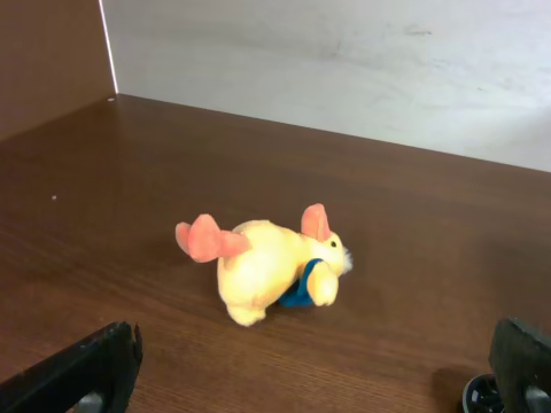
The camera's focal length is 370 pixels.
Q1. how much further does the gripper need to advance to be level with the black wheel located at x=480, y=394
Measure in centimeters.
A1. 8.8

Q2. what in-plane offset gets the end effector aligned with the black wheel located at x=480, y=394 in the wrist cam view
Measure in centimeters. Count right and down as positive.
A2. [+10.3, +13.8]

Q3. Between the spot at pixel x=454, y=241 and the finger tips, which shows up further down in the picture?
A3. the finger tips

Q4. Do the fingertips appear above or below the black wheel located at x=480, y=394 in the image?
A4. above

